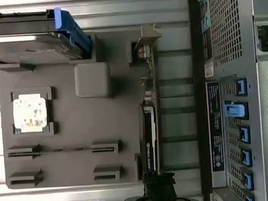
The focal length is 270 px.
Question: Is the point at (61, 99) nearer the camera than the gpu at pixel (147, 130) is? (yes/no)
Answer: No

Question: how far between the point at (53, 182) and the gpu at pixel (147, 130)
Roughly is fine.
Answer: Roughly 168 mm

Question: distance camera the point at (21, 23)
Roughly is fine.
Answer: Roughly 215 mm

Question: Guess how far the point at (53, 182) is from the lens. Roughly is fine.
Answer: Roughly 366 mm

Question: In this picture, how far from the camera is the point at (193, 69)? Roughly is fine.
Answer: Roughly 352 mm

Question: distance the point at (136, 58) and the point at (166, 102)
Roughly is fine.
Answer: Roughly 76 mm

